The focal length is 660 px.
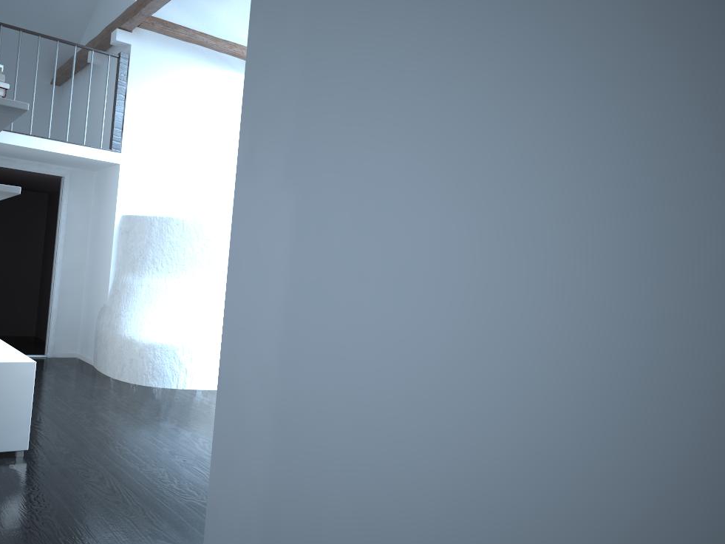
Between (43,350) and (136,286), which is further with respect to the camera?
(43,350)

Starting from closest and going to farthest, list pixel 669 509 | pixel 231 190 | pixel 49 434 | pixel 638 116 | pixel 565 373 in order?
1. pixel 669 509
2. pixel 638 116
3. pixel 565 373
4. pixel 49 434
5. pixel 231 190

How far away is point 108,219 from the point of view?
22.6ft

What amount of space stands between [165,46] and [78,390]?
12.3 ft

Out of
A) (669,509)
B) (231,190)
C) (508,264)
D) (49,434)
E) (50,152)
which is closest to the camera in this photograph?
(669,509)

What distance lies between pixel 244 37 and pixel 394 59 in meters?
7.50

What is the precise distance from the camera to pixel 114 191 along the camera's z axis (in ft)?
22.3

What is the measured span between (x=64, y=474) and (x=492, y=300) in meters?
3.31

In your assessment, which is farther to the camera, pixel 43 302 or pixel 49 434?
pixel 43 302

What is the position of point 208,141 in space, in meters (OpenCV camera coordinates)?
(-1.72, -1.46, 7.32)

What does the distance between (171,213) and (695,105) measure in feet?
23.2

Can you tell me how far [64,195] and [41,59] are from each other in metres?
2.51

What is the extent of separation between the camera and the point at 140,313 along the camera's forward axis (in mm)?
6220

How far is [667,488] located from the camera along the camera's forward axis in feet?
1.28

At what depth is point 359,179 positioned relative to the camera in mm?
655

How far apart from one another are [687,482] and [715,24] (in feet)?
0.89

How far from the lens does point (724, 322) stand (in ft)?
1.22

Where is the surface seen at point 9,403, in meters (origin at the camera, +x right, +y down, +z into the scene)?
(-1.85, 0.69, 3.42)

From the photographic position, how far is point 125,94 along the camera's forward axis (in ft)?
22.3

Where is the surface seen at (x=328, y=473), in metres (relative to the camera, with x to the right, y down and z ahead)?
(-0.03, 0.20, 0.66)

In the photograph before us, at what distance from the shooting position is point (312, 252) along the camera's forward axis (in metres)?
0.71

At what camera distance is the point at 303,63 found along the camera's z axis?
2.49ft

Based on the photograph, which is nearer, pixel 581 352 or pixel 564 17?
pixel 581 352
